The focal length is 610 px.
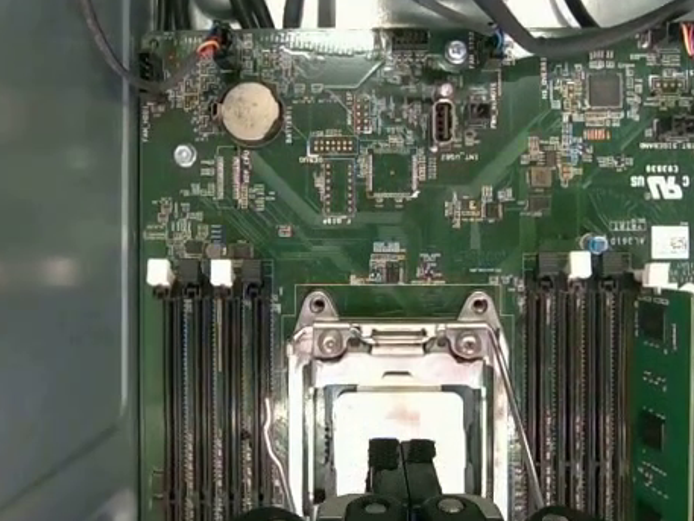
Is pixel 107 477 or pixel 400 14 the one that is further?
pixel 400 14

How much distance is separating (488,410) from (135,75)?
0.523 ft

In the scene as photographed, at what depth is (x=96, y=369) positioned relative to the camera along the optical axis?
0.622 feet

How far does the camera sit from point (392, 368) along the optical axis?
0.668 ft

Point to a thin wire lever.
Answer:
[521, 432]

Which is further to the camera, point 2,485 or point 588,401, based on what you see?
point 588,401

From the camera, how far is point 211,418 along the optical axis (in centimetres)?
21.3

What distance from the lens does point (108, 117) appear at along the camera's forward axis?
0.641ft

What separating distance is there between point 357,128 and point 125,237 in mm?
88

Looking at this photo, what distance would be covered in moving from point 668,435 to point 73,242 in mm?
186

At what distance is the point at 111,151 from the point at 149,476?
112mm

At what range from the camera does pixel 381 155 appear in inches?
8.19

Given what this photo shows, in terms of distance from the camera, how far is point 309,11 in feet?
0.731

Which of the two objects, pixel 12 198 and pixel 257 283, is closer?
pixel 12 198

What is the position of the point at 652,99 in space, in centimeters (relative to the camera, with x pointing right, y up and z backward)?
(10.6, 5.6, -20.3)

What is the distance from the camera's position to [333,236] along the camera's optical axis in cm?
21.0

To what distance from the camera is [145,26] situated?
0.214 m

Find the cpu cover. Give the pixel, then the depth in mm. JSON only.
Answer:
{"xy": [395, 344], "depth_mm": 204}

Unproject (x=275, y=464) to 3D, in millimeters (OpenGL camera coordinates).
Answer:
(-24, -70, -211)
